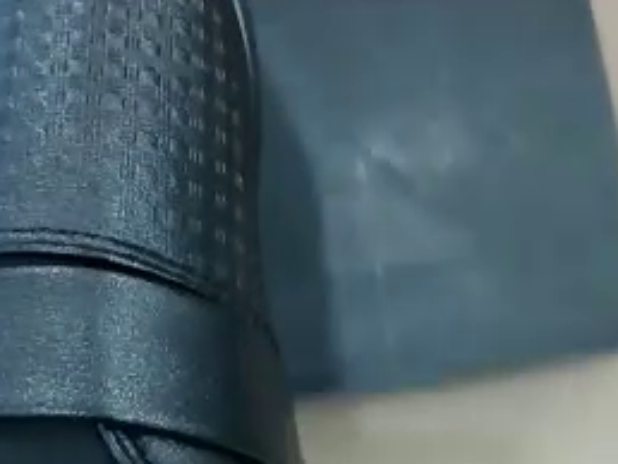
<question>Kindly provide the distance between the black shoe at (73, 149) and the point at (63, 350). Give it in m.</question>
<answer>0.031</answer>
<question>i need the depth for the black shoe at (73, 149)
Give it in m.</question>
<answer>0.121</answer>
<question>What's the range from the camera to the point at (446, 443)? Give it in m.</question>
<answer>0.364</answer>
